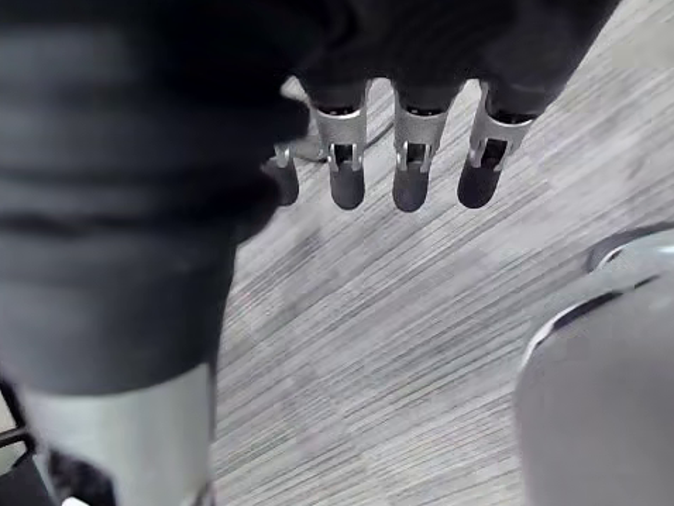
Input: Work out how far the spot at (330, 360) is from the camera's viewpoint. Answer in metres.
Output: approximately 0.733 metres
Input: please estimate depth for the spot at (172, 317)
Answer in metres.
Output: approximately 0.062 metres
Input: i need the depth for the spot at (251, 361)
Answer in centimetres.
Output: approximately 80.9 centimetres
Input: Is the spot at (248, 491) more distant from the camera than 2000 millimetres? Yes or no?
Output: no
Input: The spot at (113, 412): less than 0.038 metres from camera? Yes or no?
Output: no
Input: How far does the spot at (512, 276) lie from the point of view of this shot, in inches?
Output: approximately 23.2 inches
